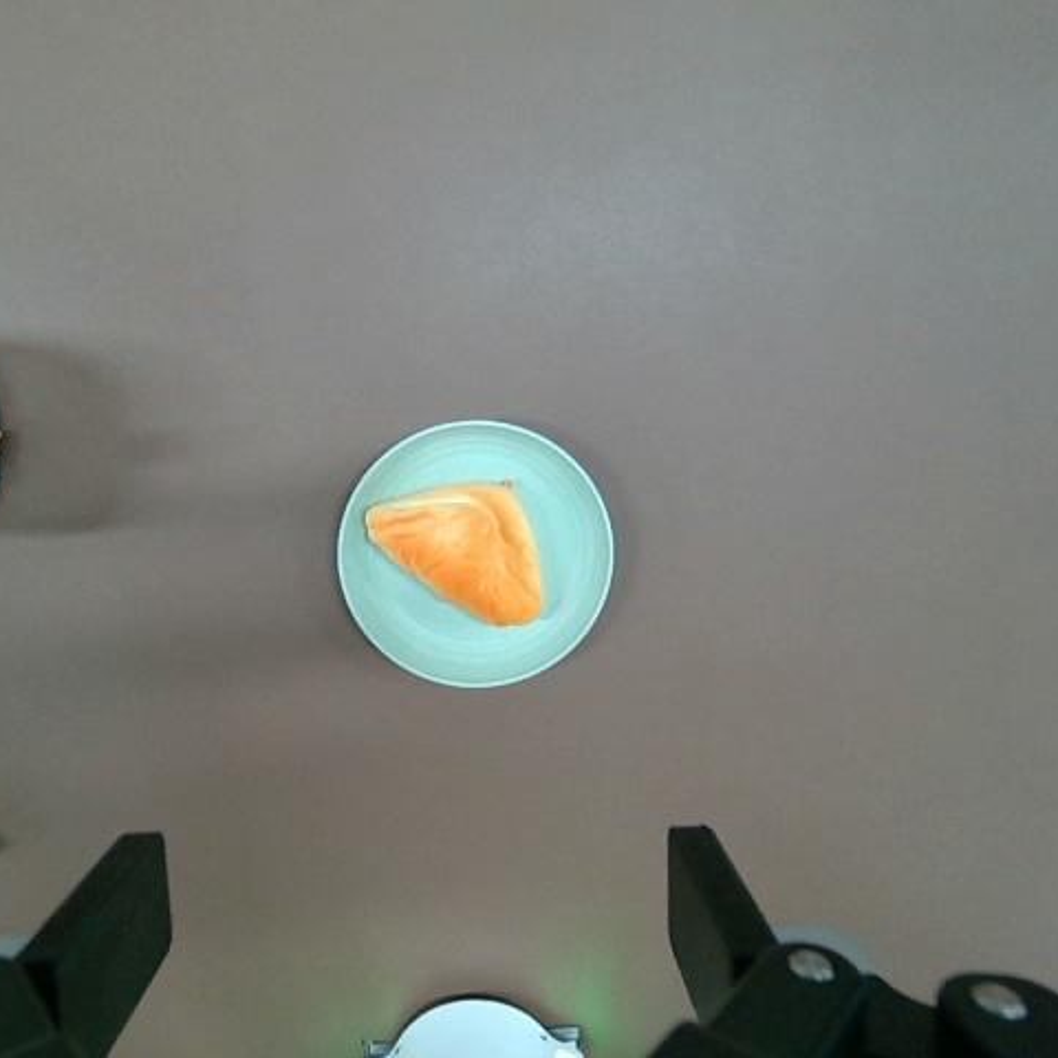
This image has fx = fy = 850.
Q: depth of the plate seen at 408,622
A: 63.5 cm
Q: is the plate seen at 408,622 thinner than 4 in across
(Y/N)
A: N
